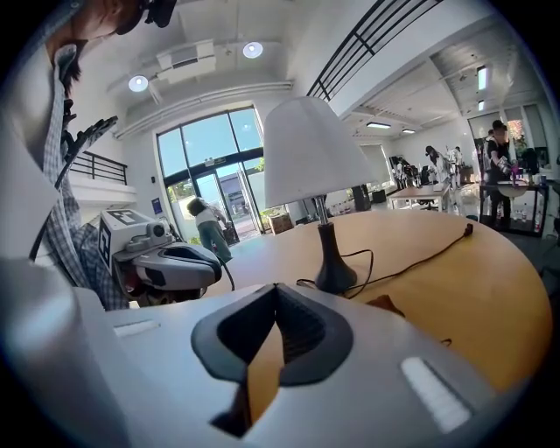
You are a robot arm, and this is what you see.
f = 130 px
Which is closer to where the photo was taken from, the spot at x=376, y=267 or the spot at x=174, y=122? spot at x=376, y=267
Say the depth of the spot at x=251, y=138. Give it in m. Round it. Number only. 3.7
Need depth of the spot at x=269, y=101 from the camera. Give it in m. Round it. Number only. 3.5
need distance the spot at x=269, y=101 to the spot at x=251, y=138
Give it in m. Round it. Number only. 1.5
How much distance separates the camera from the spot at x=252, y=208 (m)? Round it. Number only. 4.0
